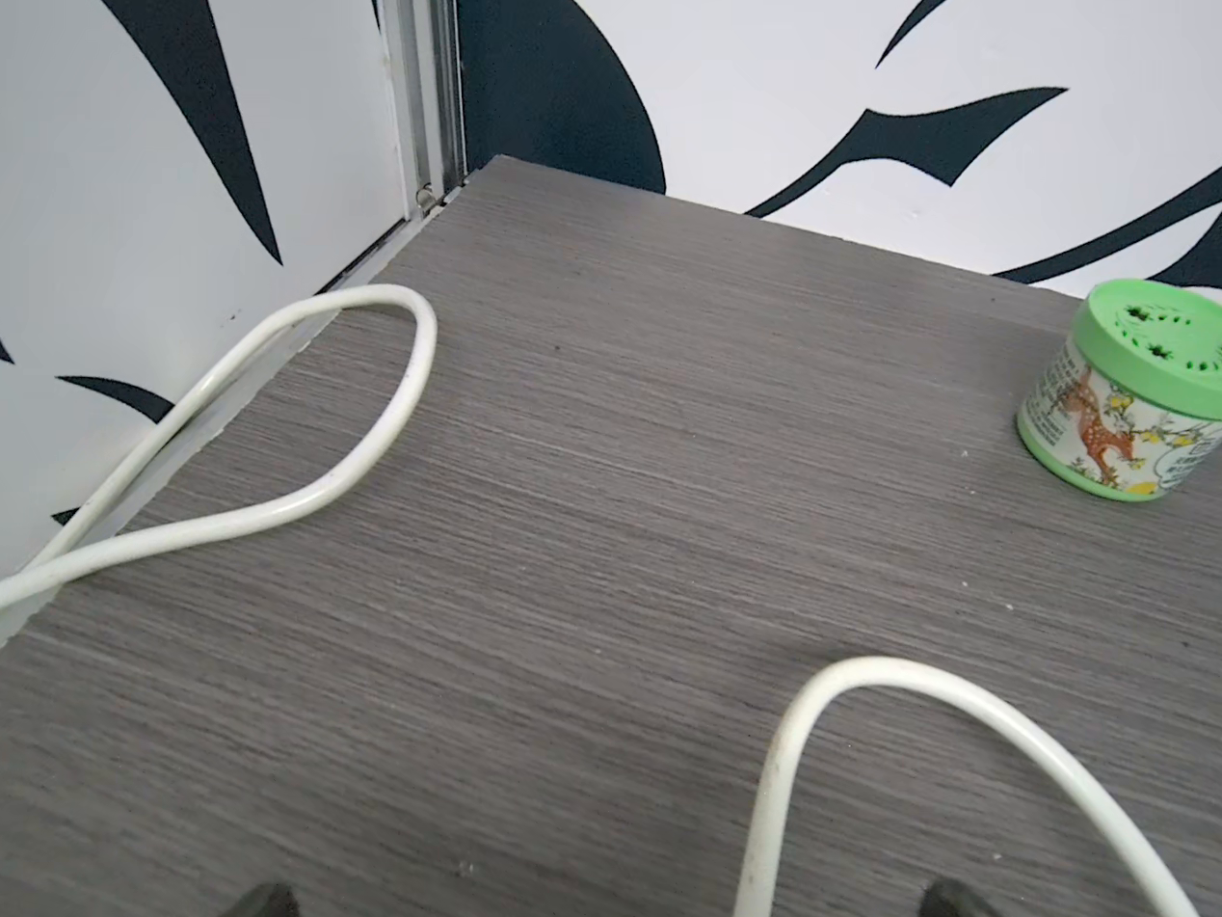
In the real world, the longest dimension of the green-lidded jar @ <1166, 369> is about 8 cm.
